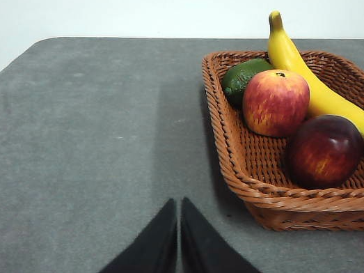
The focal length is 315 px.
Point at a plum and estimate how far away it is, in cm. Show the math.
Position in the image: (324, 150)
Opposite edges: (298, 183), (350, 121)
Size in the image = √((350 − 298)² + (183 − 121)²) = 81 px
Actual size ≈ 6.9 cm
Distance from the camera = focal length × actual size / size in the image = 315 × 6.9 / 81 = 26.8 cm
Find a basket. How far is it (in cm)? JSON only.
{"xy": [243, 172], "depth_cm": 22.8}
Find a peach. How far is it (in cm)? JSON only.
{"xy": [275, 102], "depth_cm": 32.0}
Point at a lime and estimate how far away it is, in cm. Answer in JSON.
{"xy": [242, 77], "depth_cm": 38.3}
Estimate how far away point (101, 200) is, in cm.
28.3
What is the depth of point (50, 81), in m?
0.492
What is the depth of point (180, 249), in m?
0.245
